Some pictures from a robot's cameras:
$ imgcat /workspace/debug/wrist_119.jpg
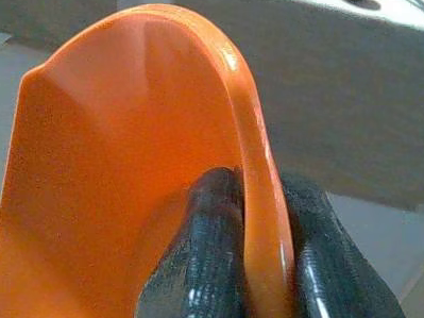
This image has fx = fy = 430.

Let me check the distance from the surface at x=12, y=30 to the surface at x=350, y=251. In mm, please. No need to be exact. 376 millimetres
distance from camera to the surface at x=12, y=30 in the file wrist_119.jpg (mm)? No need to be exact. 367 millimetres
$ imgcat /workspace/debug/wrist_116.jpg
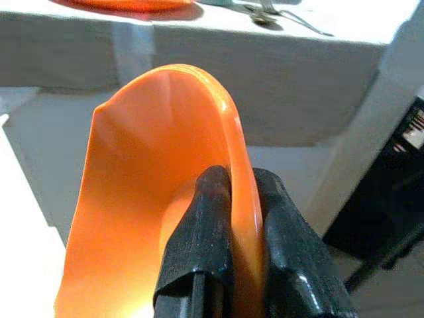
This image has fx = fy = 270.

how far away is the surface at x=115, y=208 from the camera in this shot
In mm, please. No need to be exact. 179 millimetres
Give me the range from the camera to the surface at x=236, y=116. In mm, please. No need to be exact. 76 millimetres
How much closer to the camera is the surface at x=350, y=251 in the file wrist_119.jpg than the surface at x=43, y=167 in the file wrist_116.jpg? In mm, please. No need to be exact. 363 millimetres
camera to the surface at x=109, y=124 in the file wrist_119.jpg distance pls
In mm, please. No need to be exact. 167 millimetres
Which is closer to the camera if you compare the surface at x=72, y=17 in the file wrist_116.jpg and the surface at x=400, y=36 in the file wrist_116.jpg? The surface at x=72, y=17 in the file wrist_116.jpg
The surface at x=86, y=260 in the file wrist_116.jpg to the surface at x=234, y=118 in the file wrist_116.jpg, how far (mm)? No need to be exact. 151 millimetres
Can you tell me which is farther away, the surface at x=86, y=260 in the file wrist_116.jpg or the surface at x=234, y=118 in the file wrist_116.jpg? The surface at x=86, y=260 in the file wrist_116.jpg
